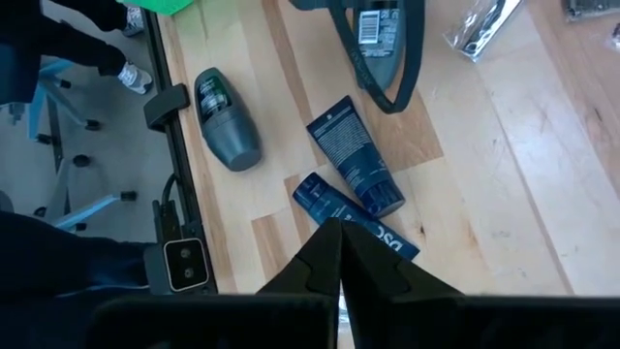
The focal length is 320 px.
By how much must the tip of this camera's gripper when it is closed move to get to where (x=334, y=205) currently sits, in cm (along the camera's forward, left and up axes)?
(13.4, -0.8, -0.4)

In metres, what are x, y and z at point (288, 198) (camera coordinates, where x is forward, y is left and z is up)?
(0.282, 0.020, -0.020)

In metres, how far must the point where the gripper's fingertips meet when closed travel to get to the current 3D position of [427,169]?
0.16

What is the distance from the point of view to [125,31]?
1534 millimetres

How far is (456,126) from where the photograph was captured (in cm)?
23.7

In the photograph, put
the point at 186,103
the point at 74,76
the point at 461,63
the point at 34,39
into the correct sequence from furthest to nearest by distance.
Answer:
the point at 74,76, the point at 34,39, the point at 186,103, the point at 461,63

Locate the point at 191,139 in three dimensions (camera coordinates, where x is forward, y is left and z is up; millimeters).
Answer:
(327, 124, 38)

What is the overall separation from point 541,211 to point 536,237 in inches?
0.69

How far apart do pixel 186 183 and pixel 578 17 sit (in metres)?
0.35

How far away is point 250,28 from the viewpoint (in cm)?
31.1

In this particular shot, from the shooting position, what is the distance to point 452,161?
0.24m

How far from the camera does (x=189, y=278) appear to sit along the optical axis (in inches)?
10.82

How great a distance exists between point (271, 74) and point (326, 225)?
0.23m

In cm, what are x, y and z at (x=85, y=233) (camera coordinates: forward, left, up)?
(154.4, 111.3, -28.2)

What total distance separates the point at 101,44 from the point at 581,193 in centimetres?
168.7

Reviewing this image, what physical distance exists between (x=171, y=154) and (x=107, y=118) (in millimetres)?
1522

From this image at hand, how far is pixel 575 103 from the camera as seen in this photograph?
0.21 metres

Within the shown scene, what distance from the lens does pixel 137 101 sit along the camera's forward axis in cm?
149.2

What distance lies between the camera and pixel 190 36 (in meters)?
0.34

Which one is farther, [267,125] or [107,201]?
[107,201]

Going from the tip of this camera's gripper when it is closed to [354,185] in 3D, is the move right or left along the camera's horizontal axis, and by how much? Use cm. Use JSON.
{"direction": "right", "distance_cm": 2.3}

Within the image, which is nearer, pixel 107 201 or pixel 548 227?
pixel 548 227

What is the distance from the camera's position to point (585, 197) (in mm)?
206

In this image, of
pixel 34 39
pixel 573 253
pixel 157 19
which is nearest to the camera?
pixel 573 253

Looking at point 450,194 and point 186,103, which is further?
point 186,103

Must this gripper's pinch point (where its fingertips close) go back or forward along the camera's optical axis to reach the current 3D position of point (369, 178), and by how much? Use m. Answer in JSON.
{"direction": "forward", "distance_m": 0.124}

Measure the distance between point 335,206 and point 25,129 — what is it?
7.536 feet
